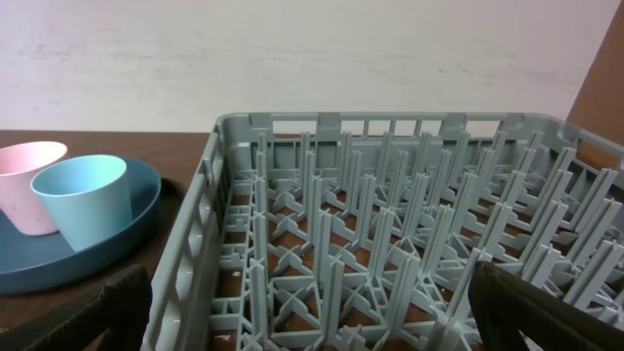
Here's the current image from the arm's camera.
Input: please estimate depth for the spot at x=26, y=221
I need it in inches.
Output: 12.7 inches from the camera.
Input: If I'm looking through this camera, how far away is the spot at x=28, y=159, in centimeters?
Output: Depth: 33.7 centimeters.
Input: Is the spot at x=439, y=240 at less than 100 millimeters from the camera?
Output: No.
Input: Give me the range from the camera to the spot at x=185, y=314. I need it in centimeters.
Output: Roughly 19.8 centimeters.
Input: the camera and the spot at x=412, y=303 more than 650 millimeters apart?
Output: No.
